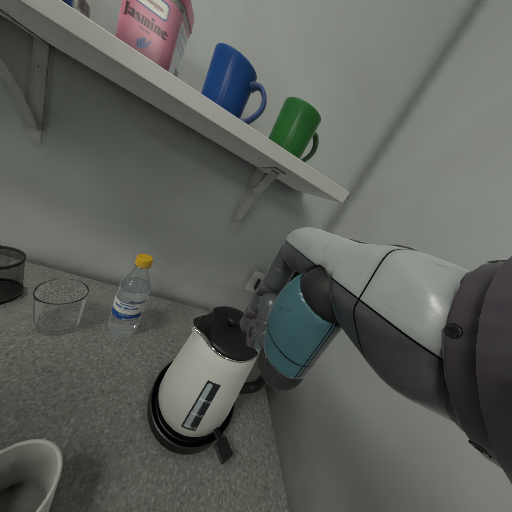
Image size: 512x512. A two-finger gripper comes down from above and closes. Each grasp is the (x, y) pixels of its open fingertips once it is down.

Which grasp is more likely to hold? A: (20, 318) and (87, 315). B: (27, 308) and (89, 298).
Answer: B

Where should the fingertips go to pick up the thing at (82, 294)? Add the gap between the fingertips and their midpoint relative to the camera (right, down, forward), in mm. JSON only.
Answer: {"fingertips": [[27, 303], [89, 300]], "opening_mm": 90, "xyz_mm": [-410, 97, 388]}

